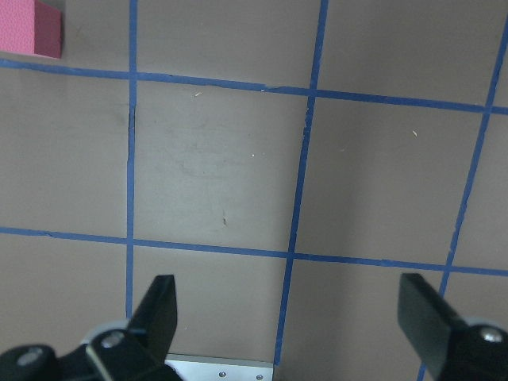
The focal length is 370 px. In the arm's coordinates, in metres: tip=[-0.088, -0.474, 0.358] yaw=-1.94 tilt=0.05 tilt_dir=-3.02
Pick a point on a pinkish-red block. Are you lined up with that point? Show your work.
Pinkish-red block: pixel (31, 28)
Where the gripper would land: (267, 150)
Gap right in the image ≈ -0.269 m
Gap up in the image ≈ 0.157 m
Image right, in the arm's axes = (cos(yaw), sin(yaw)) = (cos(-1.94), sin(-1.94)) = (-0.361, -0.933)
Image up, in the arm's axes = (-sin(yaw), cos(yaw)) = (0.933, -0.361)
Move = gap right × image right + gap up × image up = -0.269 × (-0.361, -0.933) + 0.157 × (0.933, -0.361) = (0.244, 0.194) m
Target = tip + move = (-0.088, -0.474) + (0.244, 0.194) = (0.156, -0.280) m
Length of the move = √(0.244² + 0.194²) = 0.312 m
Lined up (within 0.02 m)? 0.312 ≥ 0.02, so no
